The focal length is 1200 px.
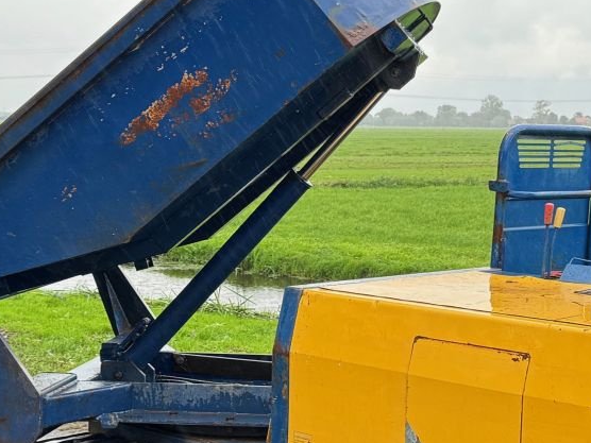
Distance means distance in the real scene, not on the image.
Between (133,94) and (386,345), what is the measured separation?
1.59 metres

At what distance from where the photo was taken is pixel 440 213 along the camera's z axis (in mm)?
31839

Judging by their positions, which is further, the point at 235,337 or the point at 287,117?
the point at 235,337

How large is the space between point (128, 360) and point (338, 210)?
2670 cm

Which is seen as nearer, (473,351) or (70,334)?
(473,351)

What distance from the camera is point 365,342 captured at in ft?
13.0

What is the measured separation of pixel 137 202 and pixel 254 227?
0.78 m

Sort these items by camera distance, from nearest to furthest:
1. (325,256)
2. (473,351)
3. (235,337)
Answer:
1. (473,351)
2. (235,337)
3. (325,256)

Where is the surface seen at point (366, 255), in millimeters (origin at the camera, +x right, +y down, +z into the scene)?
(1245, 598, 21077)

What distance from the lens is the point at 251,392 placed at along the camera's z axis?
16.9 ft

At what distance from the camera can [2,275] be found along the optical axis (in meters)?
5.25

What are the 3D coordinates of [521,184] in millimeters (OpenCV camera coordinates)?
(1025, -172, 5387)

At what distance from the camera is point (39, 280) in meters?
5.44

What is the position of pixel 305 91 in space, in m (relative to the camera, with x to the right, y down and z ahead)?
(0.04, -0.49, 4.58)

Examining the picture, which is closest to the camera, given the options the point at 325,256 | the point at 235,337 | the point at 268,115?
the point at 268,115

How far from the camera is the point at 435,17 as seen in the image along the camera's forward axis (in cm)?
502

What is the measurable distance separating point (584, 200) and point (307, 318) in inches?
82.9

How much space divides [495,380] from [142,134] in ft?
6.35

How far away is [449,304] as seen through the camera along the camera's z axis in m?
3.92

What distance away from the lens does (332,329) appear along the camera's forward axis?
161 inches

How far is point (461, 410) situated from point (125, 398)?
2.14 meters

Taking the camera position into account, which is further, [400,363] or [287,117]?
[287,117]

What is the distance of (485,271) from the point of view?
16.8ft
